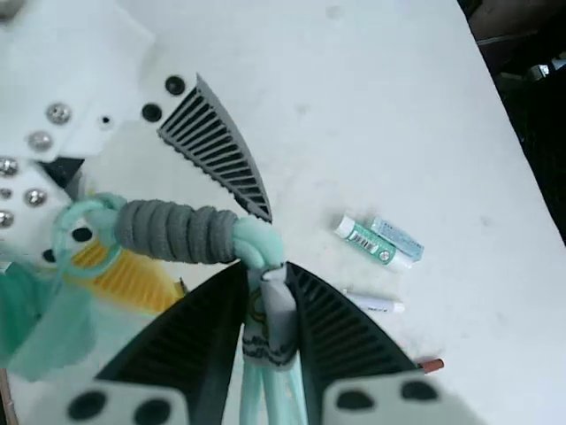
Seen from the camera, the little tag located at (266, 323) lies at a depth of twelve centimetres.
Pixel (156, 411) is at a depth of seven centimetres.
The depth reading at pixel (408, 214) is thirty-nine centimetres.
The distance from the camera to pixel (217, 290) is eleven centimetres.
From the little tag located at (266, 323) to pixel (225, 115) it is seven centimetres.
